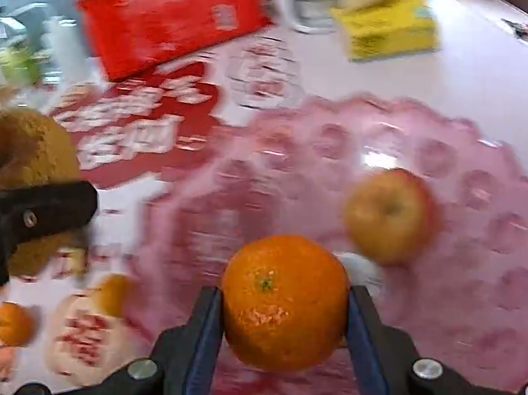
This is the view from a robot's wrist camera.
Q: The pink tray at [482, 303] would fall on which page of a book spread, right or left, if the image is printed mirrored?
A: left
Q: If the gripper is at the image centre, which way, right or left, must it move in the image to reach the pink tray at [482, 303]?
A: right
